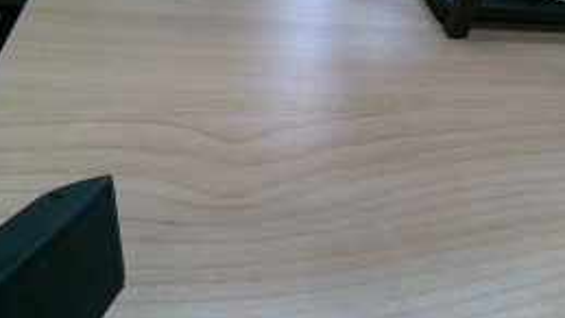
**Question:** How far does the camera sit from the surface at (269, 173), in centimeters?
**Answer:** 16.0

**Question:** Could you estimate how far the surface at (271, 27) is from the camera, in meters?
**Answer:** 0.225

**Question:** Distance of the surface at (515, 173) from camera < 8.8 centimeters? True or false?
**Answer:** False

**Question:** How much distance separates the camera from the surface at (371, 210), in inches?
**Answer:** 6.0

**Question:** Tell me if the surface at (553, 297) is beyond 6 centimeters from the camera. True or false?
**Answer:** True

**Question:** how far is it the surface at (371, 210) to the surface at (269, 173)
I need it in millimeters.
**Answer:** 36

